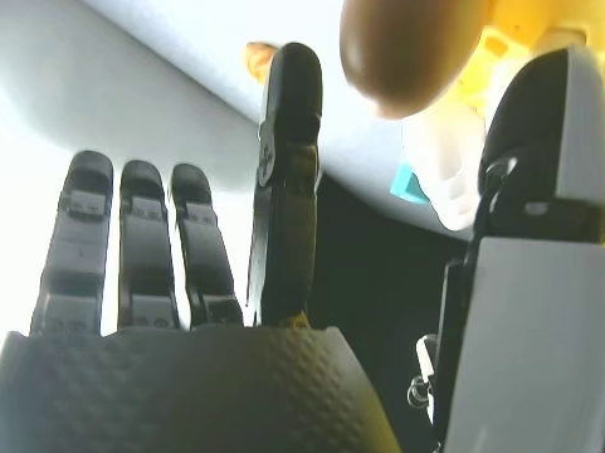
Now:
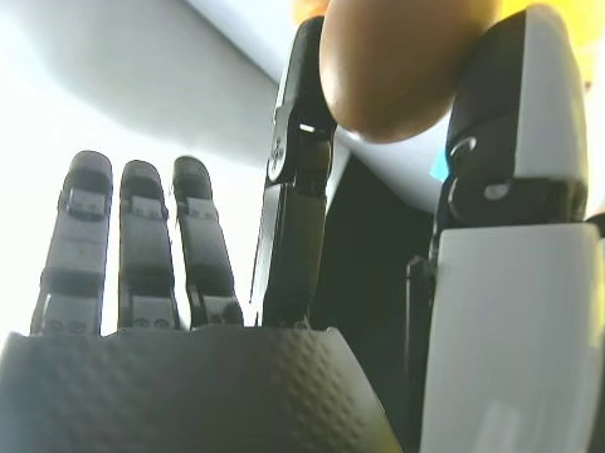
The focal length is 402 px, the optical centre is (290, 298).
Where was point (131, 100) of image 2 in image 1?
[107, 140]
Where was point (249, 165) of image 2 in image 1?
[221, 191]
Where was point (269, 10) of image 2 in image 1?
[226, 57]
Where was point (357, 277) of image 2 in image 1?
[339, 290]
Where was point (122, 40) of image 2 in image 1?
[96, 89]
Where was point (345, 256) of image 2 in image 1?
[325, 270]
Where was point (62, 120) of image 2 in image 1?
[43, 163]
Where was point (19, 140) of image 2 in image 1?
[5, 183]
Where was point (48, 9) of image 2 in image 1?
[27, 67]
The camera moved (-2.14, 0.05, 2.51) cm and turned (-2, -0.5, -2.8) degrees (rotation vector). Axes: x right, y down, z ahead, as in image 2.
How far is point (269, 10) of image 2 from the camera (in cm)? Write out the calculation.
Match in image 1: (226, 57)
Lens distortion: too large to triangulate
Depth by eye ~ 25.4 cm
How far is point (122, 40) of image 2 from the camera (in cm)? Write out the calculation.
Match in image 1: (96, 89)
Lens distortion: too large to triangulate
Depth by eye ~ 26.8 cm
